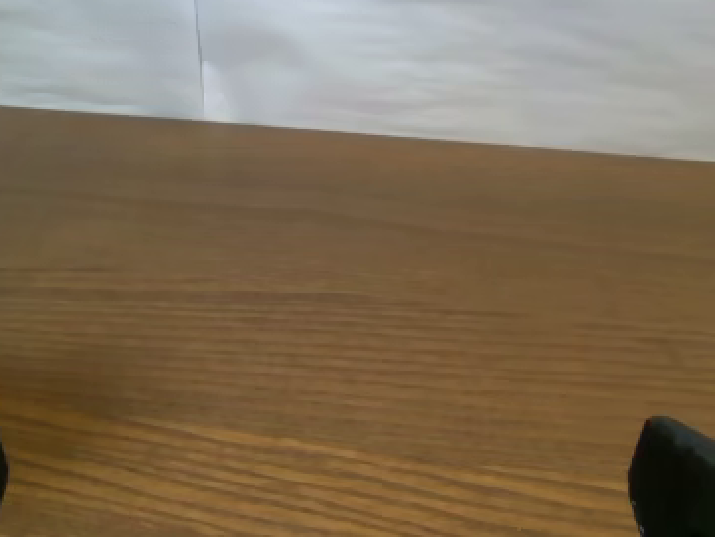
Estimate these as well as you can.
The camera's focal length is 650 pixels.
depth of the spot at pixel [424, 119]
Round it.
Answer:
Its depth is about 63 cm.
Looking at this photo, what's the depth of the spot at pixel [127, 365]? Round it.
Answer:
The camera is 36 cm from the spot at pixel [127, 365].
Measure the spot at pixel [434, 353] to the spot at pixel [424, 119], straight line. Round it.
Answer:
Just about 31 cm.
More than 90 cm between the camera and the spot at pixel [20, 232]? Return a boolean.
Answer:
False
